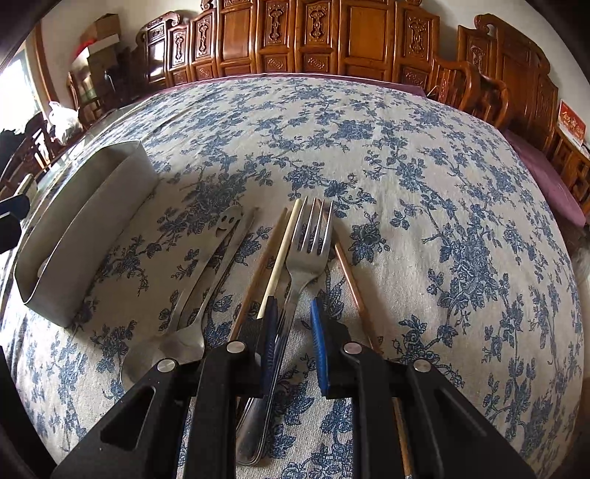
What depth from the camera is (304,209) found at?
7.01 inches

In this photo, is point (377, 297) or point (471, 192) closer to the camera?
point (377, 297)

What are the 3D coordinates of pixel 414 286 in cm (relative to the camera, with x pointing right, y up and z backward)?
(8.1, -2.5, -13.5)

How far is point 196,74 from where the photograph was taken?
1025 mm

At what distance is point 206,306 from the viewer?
13.6 centimetres

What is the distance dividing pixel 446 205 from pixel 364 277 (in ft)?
0.391

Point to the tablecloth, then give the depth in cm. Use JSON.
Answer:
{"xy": [424, 184], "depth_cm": 19.2}

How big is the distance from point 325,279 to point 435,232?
0.102 metres

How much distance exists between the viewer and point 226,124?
289mm

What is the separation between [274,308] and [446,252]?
0.137 m

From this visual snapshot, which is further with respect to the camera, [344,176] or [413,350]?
[344,176]

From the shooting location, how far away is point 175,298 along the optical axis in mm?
141

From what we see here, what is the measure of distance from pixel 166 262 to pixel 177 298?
3.5cm

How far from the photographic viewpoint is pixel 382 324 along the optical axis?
0.407 feet

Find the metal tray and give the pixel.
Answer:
(85, 206)

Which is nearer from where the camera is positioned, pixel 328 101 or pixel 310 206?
pixel 310 206

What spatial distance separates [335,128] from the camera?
26.0cm

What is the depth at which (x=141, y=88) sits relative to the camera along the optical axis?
113.7cm

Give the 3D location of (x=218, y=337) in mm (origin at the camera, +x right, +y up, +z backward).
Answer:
(-45, -54, -125)
